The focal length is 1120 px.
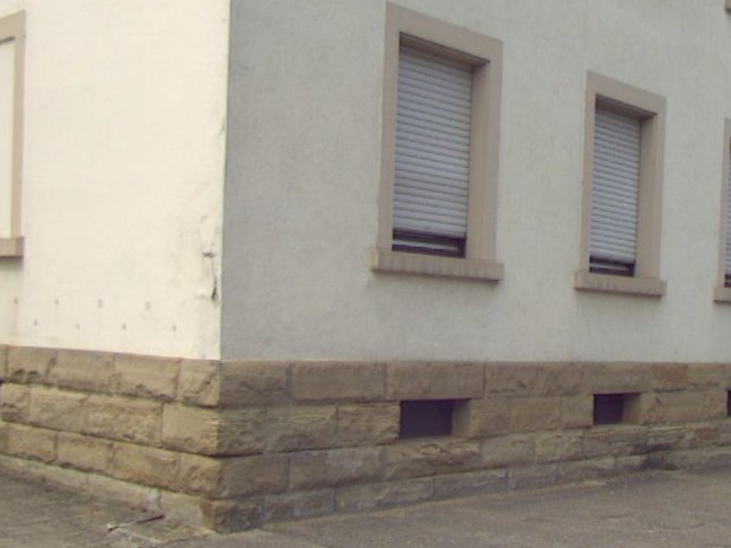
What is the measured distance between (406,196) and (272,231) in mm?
1477

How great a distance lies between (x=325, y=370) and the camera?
25.0ft

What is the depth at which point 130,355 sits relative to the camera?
25.4 ft

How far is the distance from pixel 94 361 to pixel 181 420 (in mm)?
1051

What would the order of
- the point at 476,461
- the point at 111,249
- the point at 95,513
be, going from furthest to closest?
the point at 476,461, the point at 111,249, the point at 95,513

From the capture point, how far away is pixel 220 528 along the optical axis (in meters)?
6.97

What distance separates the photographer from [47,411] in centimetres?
847

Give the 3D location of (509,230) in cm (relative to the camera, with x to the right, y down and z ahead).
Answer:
(118, -33, 914)

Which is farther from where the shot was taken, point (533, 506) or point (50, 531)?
point (533, 506)

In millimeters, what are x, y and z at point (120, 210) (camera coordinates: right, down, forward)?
(-1705, -418, 7984)

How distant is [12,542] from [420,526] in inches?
99.9

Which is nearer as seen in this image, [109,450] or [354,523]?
[354,523]

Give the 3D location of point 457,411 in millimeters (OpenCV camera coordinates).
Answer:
(738, 1054, 8856)

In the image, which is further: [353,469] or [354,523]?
[353,469]

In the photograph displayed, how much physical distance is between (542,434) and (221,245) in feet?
11.7

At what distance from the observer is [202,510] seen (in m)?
7.12

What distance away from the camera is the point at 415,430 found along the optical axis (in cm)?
855

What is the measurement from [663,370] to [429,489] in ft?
11.2

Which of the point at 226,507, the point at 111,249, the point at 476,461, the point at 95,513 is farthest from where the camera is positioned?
the point at 476,461

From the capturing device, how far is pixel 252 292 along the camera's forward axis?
7.31m

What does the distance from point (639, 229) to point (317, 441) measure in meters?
4.56

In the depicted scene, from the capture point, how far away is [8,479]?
844cm

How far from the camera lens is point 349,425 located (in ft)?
25.5
